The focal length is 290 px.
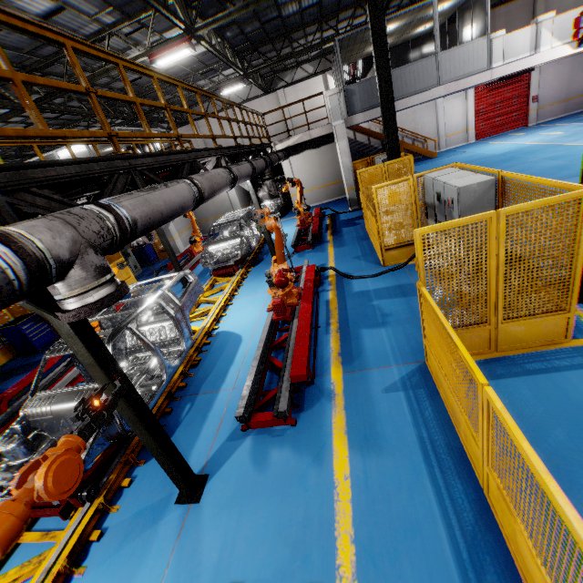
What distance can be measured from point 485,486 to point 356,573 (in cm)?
151

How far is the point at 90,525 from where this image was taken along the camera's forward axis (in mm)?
3855

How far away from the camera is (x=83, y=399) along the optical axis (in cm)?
205

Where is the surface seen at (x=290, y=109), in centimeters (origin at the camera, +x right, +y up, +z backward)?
(-11, 1492, -2394)

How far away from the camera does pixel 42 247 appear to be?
2080 mm

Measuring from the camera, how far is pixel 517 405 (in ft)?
12.2

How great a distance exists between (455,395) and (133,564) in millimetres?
4247

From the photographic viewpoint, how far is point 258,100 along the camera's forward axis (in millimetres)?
23875

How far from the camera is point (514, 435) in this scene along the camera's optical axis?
1996mm

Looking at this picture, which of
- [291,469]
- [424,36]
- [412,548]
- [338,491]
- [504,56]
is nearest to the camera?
[412,548]

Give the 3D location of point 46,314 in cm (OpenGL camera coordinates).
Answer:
(-224, -21, -266)

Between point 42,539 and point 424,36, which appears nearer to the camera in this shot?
point 42,539

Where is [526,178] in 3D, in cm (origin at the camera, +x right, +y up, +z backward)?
(361, 172, -446)

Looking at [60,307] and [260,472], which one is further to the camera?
[260,472]

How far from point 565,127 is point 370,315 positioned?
73.5 feet

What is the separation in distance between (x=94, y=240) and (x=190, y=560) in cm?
355

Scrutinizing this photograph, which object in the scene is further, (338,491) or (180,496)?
(180,496)

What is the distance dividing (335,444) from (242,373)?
252cm

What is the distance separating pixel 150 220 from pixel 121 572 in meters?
4.03

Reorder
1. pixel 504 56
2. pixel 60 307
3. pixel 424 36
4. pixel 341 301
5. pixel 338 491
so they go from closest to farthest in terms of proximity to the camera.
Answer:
pixel 60 307
pixel 338 491
pixel 341 301
pixel 504 56
pixel 424 36

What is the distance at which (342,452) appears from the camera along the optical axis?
12.6 feet

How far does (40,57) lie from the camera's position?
10695 millimetres

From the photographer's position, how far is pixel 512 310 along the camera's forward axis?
4477mm
